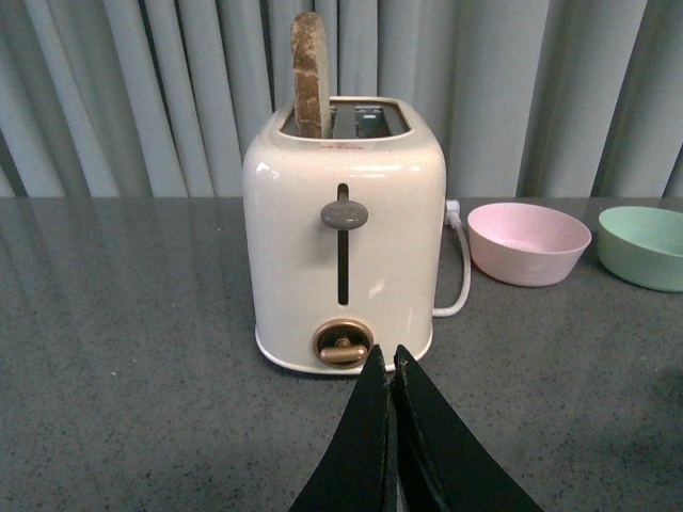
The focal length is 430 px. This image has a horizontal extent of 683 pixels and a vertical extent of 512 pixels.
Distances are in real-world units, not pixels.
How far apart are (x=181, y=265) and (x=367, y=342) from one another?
260mm

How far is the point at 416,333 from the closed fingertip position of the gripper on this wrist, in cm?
18.7

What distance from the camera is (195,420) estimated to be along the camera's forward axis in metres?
0.272

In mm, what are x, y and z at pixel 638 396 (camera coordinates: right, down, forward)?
(207, 93, 294)

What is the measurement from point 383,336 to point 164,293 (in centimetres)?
23.1

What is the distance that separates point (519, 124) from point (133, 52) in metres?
0.494

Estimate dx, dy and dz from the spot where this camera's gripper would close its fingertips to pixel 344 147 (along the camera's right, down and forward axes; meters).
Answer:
(-0.007, -0.085, 0.134)

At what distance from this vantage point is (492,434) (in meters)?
0.264

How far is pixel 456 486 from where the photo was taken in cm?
6.0

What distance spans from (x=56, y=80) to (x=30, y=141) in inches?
4.07

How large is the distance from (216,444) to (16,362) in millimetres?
184

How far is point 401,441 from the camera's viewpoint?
0.260ft

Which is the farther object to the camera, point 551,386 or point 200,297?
point 200,297

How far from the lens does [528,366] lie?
31.6cm

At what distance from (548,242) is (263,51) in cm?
40.0

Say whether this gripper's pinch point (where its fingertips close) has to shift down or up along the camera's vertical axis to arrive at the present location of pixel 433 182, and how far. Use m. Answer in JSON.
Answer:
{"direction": "up", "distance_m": 0.066}

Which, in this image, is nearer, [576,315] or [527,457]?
[527,457]

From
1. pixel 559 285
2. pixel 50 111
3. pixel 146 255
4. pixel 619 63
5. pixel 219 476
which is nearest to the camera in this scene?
pixel 219 476

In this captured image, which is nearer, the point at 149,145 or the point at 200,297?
the point at 200,297

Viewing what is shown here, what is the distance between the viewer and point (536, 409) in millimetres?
281

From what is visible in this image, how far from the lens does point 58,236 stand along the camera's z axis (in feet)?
1.660

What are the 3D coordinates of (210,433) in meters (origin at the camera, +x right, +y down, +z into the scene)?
(-0.081, 0.107, 0.264)

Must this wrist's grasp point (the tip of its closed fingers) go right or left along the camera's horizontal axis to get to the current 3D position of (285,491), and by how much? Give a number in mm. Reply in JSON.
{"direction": "left", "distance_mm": 39}

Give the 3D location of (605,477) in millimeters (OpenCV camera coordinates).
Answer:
(151, 123, 241)

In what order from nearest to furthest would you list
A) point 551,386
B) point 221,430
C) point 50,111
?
point 221,430, point 551,386, point 50,111

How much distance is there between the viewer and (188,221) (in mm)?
542

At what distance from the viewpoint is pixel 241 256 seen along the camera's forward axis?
1.509 feet
